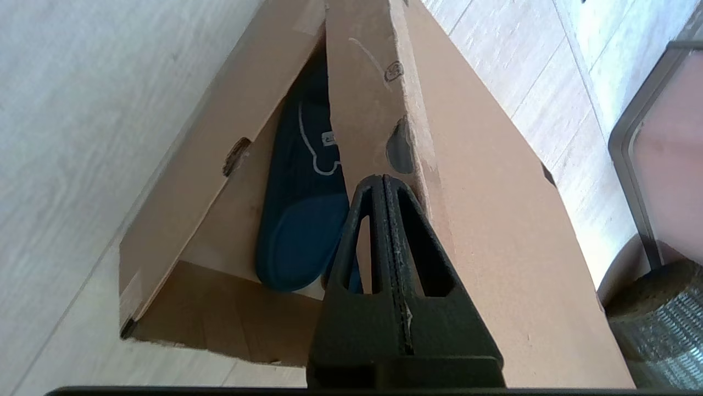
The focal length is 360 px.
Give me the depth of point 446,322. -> 3.0 inches
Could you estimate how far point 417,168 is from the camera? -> 5.4 inches
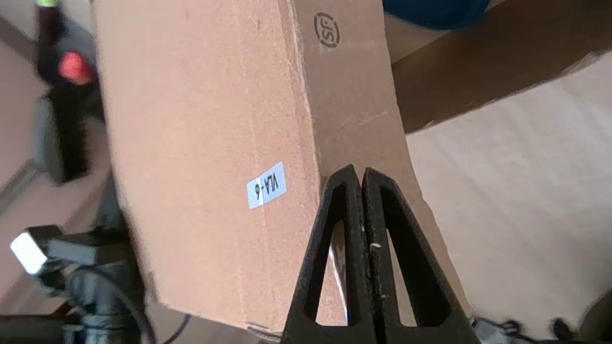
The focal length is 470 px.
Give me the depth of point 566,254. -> 27.6 inches
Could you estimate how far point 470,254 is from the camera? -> 34.7 inches
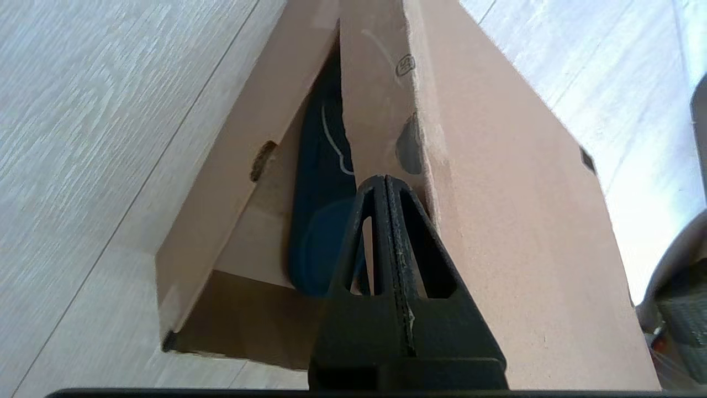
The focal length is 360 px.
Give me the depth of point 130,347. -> 14.7 inches
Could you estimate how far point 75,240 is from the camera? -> 12.5 inches
